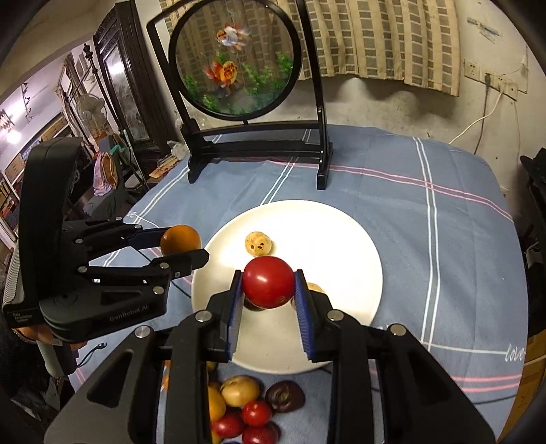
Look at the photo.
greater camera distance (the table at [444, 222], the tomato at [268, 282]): table
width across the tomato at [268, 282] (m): 0.027
